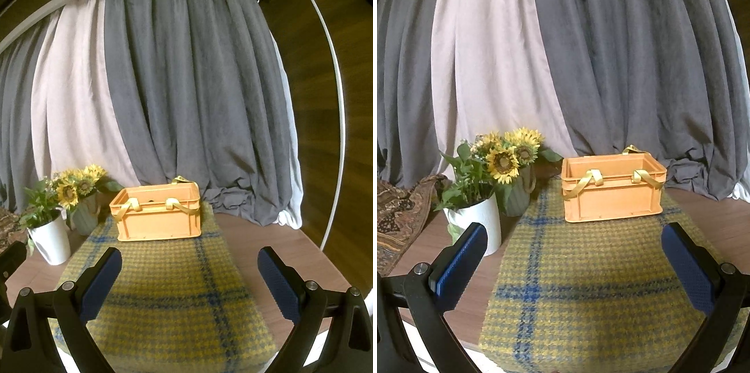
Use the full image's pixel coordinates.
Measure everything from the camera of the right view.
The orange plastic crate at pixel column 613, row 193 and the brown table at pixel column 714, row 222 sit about 33 cm from each other.
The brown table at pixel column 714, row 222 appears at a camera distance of 50 cm.
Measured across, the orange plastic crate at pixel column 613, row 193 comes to 28 cm.
